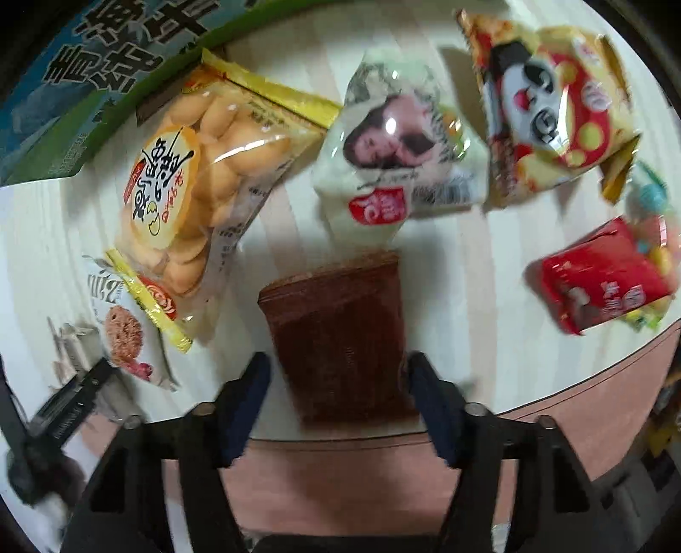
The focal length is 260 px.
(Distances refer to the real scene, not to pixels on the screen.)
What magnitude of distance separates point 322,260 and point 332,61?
0.10 meters

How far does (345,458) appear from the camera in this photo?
0.501 feet

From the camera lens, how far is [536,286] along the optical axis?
0.337ft

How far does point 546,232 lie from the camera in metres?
0.09

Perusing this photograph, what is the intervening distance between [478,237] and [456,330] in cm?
4.4

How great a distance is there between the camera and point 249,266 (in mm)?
119

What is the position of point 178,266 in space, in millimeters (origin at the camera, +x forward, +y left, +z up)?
(108, 76, 10)

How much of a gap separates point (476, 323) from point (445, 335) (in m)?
0.02

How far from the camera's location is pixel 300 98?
3.56 inches

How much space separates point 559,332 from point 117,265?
0.873 feet

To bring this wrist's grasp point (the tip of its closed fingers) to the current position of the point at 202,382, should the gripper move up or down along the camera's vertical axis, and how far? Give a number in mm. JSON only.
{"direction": "down", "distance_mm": 25}

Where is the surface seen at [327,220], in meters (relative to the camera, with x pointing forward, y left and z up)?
(0.107, 0.005, 0.028)

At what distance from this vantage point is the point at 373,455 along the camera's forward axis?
5.87 inches

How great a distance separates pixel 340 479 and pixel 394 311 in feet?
0.47

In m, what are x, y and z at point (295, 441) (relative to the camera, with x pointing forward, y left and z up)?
(0.154, 0.029, -0.103)

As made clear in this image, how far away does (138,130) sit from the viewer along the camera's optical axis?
10.3 centimetres

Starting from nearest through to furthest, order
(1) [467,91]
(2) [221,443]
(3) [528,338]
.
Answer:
1. (2) [221,443]
2. (1) [467,91]
3. (3) [528,338]

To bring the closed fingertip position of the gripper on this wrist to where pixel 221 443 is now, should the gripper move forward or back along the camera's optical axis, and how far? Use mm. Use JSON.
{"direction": "back", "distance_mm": 72}

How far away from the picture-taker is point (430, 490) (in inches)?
6.23

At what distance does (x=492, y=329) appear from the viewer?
0.367 feet

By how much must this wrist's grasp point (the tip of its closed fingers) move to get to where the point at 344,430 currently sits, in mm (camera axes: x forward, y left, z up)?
(15, -2, -50)

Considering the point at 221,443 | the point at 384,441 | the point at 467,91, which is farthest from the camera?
the point at 384,441

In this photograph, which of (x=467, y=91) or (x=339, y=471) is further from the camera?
(x=339, y=471)

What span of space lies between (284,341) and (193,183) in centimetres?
8.4

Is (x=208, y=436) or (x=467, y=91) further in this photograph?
(x=467, y=91)

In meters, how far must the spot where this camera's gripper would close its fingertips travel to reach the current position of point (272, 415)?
0.06

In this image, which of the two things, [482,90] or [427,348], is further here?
[427,348]
